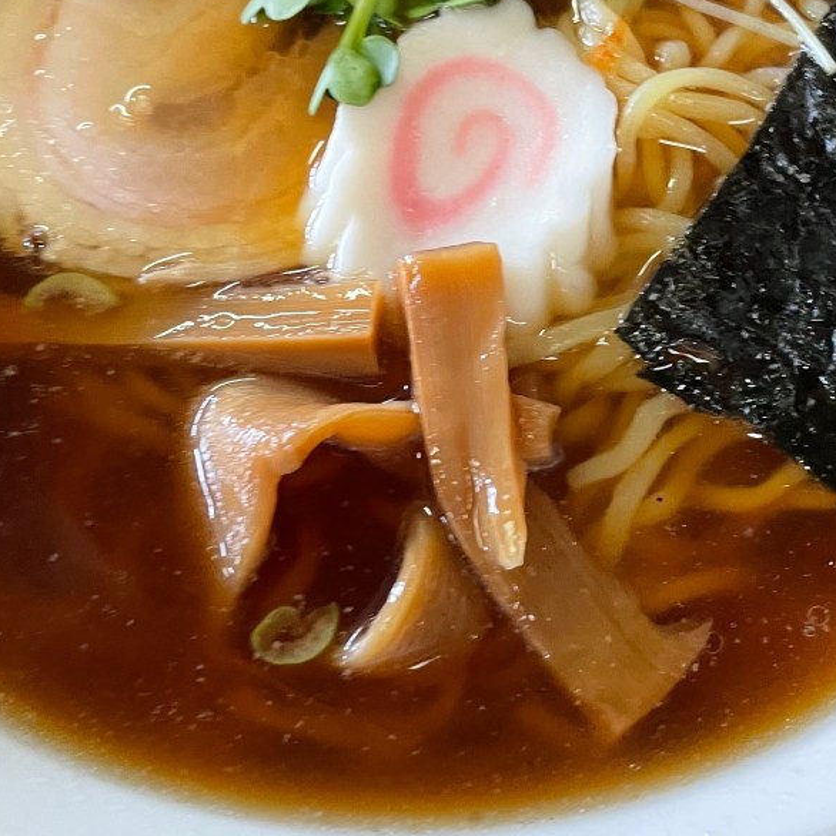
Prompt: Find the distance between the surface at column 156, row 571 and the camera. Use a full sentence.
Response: The range from the camera to the surface at column 156, row 571 is 251 mm.

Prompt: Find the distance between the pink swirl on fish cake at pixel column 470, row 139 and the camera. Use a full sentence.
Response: The range from the camera to the pink swirl on fish cake at pixel column 470, row 139 is 264 mm.

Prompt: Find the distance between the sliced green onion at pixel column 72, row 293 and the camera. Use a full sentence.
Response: The range from the camera to the sliced green onion at pixel column 72, row 293 is 263 mm.

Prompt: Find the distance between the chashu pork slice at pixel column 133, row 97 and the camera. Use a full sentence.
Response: The range from the camera to the chashu pork slice at pixel column 133, row 97 is 267 mm.

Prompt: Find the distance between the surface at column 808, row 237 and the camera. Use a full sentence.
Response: The range from the camera to the surface at column 808, row 237 is 251 mm.

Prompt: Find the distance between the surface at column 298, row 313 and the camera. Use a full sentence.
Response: The range from the camera to the surface at column 298, row 313 is 254 mm.

